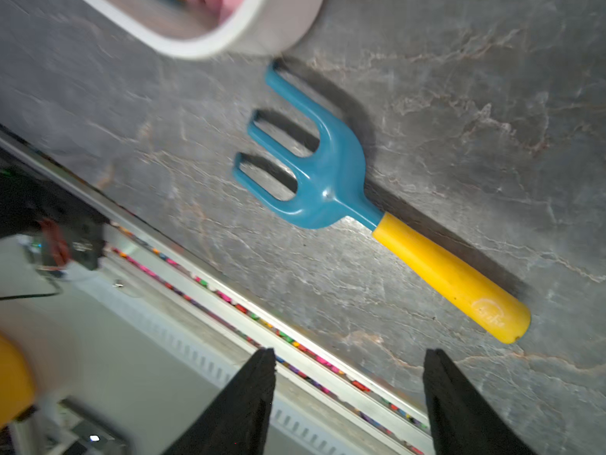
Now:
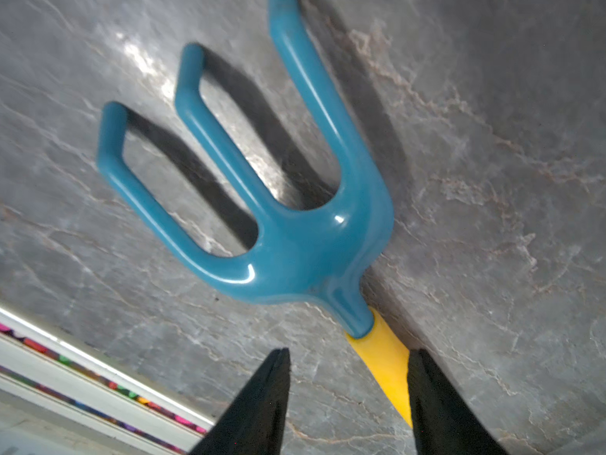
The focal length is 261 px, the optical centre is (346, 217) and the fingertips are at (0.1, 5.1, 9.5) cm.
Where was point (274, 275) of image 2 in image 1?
[311, 202]
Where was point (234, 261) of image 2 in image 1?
[291, 201]
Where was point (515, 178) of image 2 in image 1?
[441, 74]
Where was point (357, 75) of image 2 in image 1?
[318, 79]
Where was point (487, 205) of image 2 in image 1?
[433, 103]
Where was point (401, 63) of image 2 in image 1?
[335, 58]
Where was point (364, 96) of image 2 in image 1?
[325, 86]
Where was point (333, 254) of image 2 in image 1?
[329, 172]
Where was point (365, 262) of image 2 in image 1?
[356, 173]
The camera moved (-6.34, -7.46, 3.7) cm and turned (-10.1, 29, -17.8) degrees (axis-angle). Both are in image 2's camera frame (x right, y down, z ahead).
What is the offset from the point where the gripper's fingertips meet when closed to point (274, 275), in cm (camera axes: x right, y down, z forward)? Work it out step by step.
Same point in image 1: (311, 202)
Lens distortion: small
Corrected for the turn = (311, 202) rotated by (10.1, -29, 17.8) degrees = (167, 108)
Parallax in y = 108 - 275 = -167 px
Pixels from centre = 108 - 217 = -109 px
Depth = (focal length * move down - pixels from centre * move ahead) / parallax = (261 * (-7.46) - (-109) * 3.7) / (-167) = (-1947.06 - (-403.3)) / (-167) = -1543.76 / (-167) = 9.2 cm
Right of the camera: about -2.6 cm
Down from the camera: about 1.9 cm
From the fingertips = (right, down, depth) - fingertips = (-2.6, 1.9, 9.2) - (0.1, 5.1, 9.5) = (-2.7, -3.2, -0.3) cm
Between the fingers? no
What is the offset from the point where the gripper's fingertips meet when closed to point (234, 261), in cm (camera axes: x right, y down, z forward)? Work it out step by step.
Same point in image 1: (291, 201)
Lens distortion: small
Corrected for the turn = (291, 201) rotated by (10.1, -29, 17.8) degrees = (136, 95)
Parallax in y = 95 - 261 = -166 px
Pixels from centre = 95 - 217 = -122 px
Depth = (focal length * move down - pixels from centre * move ahead) / parallax = (261 * (-7.46) - (-122) * 3.7) / (-166) = (-1947.06 - (-451.4)) / (-166) = -1495.66 / (-166) = 9.0 cm
Right of the camera = (x - centre x) * depth / focal length = (234 - 346) * 9.0 / 261 = -3.9 cm
Down from the camera = (y - centre y) * depth / focal length = (261 - 217) * 9.0 / 261 = 1.5 cm
From the fingertips = (right, down, depth) - fingertips = (-3.9, 1.5, 9.0) - (0.1, 5.1, 9.5) = (-4.0, -3.6, -0.5) cm
Between the fingers? no
